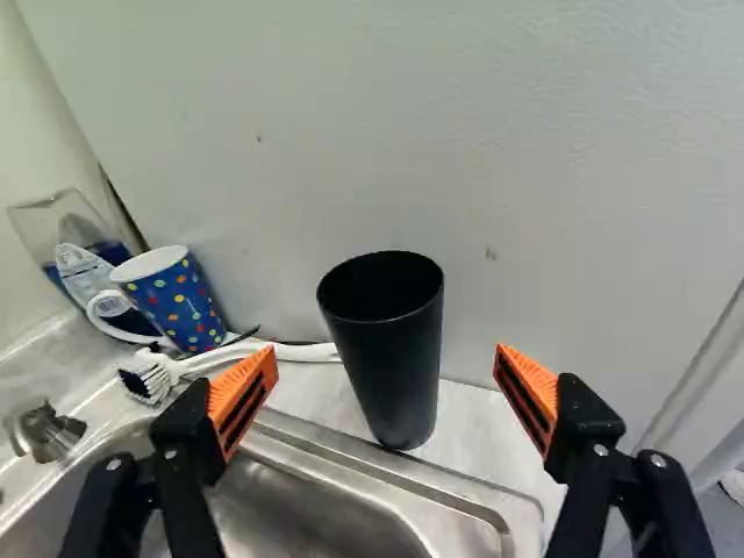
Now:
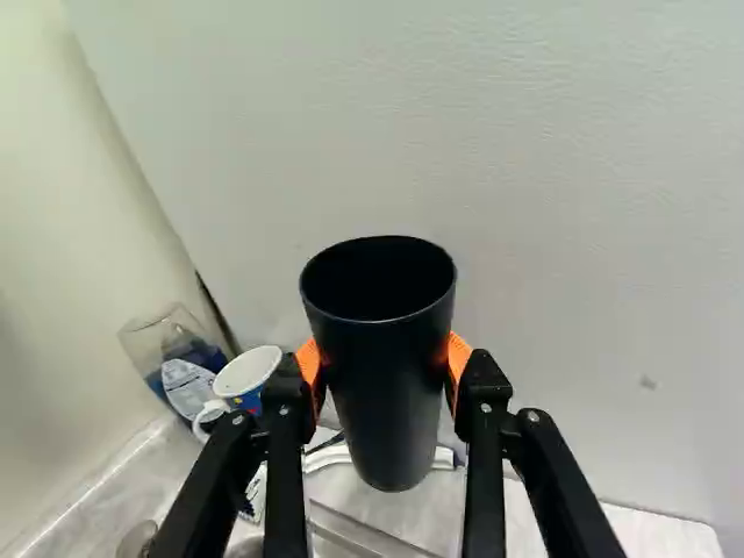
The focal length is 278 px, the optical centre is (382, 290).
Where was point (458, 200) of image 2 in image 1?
[316, 51]
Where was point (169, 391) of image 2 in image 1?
[65, 278]
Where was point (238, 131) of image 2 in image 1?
out of view
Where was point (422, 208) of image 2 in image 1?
[286, 63]
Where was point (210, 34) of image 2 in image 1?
out of view
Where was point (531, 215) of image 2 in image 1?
[379, 67]
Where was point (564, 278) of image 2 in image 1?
[412, 141]
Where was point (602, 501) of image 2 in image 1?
[464, 383]
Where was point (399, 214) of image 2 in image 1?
[267, 71]
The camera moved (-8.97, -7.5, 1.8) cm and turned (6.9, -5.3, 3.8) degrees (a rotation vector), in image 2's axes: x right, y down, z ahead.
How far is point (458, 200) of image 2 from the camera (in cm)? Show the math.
Same point in image 1: (316, 51)
Lens distortion: small
With the camera's turn undone = (316, 51) rotated by (-6.9, 5.3, -3.8) degrees = (334, 111)
Shift in x = 334 − 458 = -124 px
Pixels from centre = 334 − 382 = -48 px
Depth = (focal length × move right − pixels from centre × move ahead) / shift = (278 × (-8.97) − (-48) × 1.8) / (-124) = (-2493.66 − (-86.4)) / (-124) = -2407.26 / (-124) = 19.4 cm
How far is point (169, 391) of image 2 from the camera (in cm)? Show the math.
Same point in image 1: (65, 278)
Lens distortion: too large to triangulate
Estimated depth ≈ 34.9 cm
